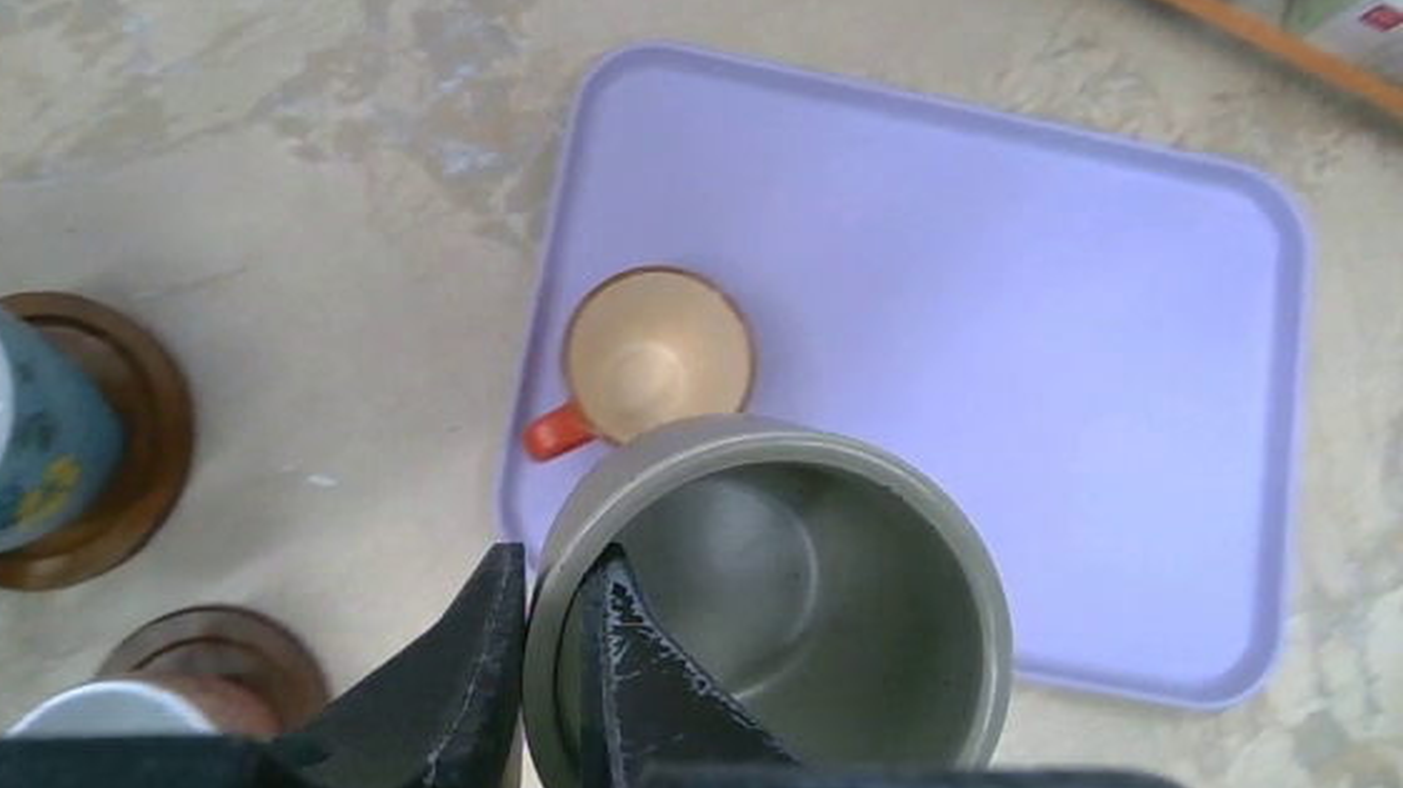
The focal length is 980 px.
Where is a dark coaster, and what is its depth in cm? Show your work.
Position in the image: (233, 644)
Edges: (136, 632), (325, 687)
Apparent span = sqrt((325 - 136)^2 + (687 - 632)^2) = 197 px
Actual span ≈ 7.1 cm
Distance from the camera = focal length * actual span / apparent span = 980 * 7.1 / 197 = 35.3 cm
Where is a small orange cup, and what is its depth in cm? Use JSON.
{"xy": [656, 341], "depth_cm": 32.9}
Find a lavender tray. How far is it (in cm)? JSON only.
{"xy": [1044, 311], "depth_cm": 39.4}
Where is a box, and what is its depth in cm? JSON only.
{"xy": [1344, 6], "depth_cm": 38.4}
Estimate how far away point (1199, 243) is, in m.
0.403
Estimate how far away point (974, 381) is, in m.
0.388
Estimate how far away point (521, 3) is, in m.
0.403
